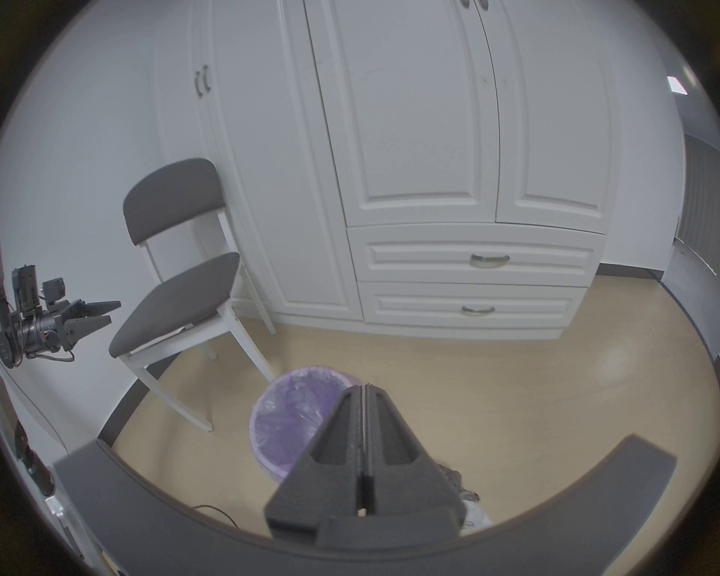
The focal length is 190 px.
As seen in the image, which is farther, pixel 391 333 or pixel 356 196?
pixel 391 333

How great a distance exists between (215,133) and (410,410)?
3.497ft

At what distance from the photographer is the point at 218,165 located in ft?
1.642

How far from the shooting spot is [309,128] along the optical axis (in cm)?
39.6

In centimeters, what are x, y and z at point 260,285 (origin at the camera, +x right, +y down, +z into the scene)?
(-43.2, -1.4, 78.8)

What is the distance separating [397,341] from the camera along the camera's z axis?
73.7cm

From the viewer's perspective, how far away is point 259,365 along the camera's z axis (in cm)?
46.7

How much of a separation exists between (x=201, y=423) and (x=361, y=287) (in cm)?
72.8

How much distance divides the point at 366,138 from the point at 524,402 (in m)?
0.849

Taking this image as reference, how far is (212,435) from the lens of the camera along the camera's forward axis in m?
0.463

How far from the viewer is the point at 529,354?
553 millimetres

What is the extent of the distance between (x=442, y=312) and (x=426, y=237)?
10.77 inches

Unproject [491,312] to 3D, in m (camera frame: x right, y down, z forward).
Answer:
(0.432, 0.079, 0.567)

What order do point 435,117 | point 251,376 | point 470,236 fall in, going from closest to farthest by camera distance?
1. point 435,117
2. point 470,236
3. point 251,376

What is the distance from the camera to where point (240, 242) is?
26.64 inches

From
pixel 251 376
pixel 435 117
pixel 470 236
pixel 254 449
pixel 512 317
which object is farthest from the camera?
pixel 251 376

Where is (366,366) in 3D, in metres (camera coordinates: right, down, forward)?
(0.023, 0.276, 0.664)

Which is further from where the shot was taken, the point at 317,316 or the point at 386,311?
the point at 317,316

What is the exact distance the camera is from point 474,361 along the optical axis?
0.595 m

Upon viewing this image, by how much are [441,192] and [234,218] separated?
684 mm

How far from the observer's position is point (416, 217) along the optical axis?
47.3cm

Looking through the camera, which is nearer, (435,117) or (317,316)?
(435,117)

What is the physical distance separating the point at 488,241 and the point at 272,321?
96.3 cm
